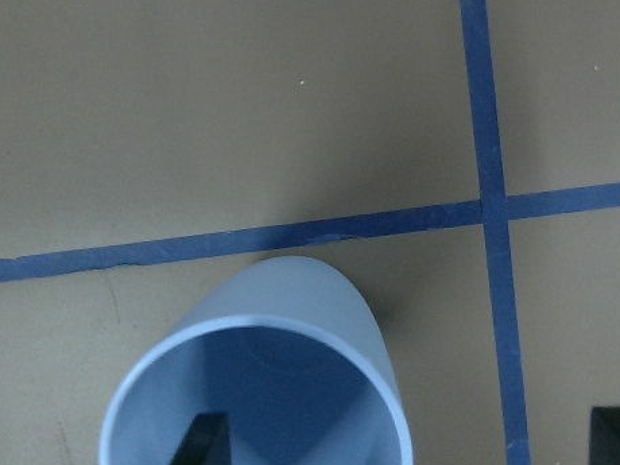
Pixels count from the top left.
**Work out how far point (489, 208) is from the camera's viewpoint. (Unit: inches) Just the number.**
9.6

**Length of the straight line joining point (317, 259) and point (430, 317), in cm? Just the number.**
5.2

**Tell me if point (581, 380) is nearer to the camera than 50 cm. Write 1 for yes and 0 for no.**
1

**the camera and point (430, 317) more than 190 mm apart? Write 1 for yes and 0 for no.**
1

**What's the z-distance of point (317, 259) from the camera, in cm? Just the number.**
25.4

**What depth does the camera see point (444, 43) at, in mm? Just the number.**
232

